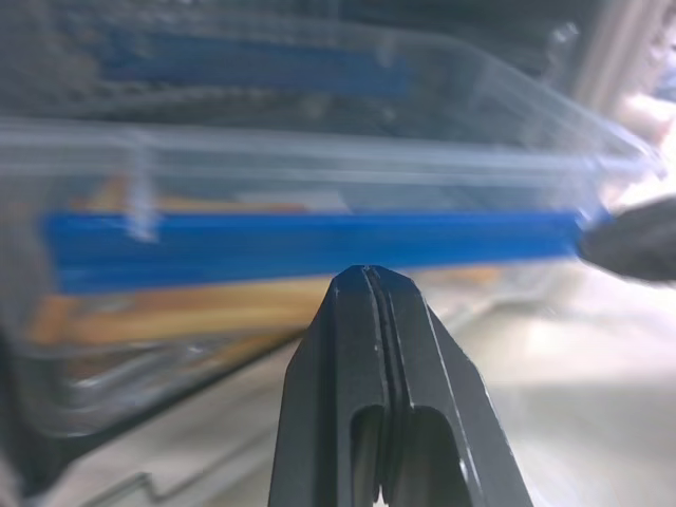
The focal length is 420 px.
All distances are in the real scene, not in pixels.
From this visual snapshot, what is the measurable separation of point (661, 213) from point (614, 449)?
0.320 ft

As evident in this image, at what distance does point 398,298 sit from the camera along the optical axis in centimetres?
7.4

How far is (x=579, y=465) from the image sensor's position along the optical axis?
159 mm

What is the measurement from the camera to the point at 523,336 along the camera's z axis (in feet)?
0.684

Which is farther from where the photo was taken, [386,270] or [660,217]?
[660,217]

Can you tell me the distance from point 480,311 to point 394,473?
16.6 centimetres

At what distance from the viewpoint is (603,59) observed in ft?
0.607

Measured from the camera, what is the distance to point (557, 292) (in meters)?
0.236

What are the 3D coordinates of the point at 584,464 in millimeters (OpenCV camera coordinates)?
(96, 81, 159)

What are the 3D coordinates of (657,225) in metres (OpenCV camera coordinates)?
(0.102, -0.009, 0.131)

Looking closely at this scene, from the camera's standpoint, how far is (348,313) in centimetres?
7.2

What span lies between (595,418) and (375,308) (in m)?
0.158

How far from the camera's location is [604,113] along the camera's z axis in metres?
0.192

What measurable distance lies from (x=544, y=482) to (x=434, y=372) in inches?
5.05

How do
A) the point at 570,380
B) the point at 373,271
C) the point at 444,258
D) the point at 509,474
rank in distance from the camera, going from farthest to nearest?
the point at 570,380, the point at 444,258, the point at 373,271, the point at 509,474

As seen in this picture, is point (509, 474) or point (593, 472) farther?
point (593, 472)

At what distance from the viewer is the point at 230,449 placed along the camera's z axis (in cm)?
13.8

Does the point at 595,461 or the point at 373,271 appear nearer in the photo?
the point at 373,271

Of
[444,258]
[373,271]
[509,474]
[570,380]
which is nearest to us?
[509,474]

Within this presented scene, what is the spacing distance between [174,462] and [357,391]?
0.334 ft

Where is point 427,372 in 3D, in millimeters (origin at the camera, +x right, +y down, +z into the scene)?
(13, 18, 62)

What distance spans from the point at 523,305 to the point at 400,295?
0.176 meters

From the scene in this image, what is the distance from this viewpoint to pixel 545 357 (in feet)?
0.655
